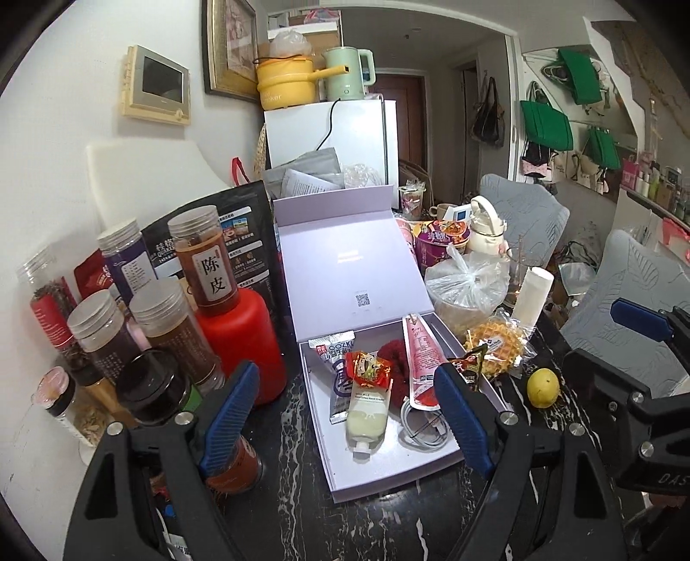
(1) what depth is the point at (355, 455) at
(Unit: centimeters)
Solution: 28.2
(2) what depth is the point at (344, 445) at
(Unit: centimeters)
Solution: 29.5
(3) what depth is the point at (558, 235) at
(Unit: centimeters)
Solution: 51.2
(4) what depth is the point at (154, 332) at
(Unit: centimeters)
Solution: 19.3
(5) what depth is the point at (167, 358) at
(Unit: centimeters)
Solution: 18.9
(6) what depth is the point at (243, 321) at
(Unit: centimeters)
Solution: 28.8
